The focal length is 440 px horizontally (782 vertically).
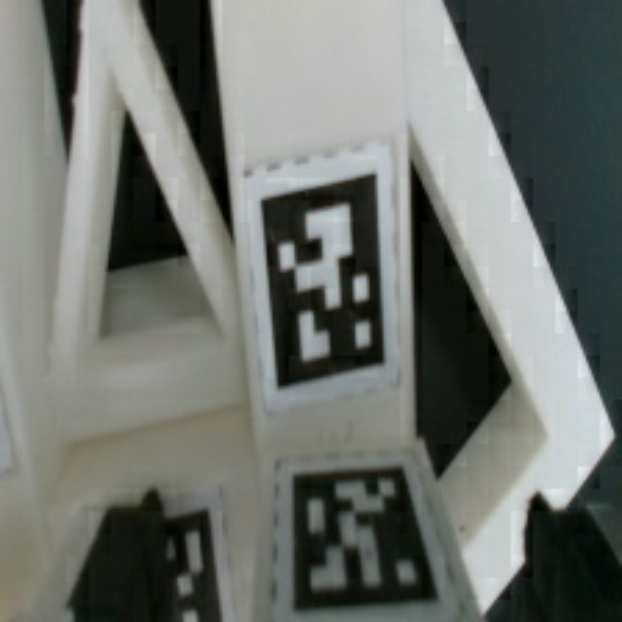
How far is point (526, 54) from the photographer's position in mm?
169

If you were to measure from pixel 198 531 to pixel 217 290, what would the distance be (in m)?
0.027

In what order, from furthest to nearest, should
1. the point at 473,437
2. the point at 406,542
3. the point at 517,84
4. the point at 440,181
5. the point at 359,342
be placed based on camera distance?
the point at 473,437
the point at 517,84
the point at 440,181
the point at 359,342
the point at 406,542

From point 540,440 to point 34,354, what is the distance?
0.540 ft

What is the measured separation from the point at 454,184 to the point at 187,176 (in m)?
0.096

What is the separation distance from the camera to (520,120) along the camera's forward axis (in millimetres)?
173

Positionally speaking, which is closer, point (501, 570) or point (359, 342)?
point (359, 342)

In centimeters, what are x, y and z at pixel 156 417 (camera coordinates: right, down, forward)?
(-3.2, 1.3, 9.0)

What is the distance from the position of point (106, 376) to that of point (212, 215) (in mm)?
27

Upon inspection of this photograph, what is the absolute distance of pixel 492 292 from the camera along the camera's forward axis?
155mm

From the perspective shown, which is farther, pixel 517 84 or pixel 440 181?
pixel 517 84

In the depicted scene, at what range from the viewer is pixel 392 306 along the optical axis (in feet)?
0.261

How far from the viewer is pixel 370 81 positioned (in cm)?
7.3

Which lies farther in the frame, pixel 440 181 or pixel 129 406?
pixel 440 181

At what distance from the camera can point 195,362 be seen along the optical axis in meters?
0.088

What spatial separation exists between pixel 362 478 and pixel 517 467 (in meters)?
0.121

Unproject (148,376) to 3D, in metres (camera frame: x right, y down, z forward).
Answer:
(-0.033, 0.008, 0.087)

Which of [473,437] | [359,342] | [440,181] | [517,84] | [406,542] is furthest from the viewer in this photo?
[473,437]

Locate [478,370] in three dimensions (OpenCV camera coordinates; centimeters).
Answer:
(7.1, 1.6, 19.1)

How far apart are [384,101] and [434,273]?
0.381ft

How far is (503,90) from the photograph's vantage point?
0.171m

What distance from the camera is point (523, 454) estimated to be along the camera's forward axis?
0.563 ft

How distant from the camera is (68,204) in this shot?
80 millimetres
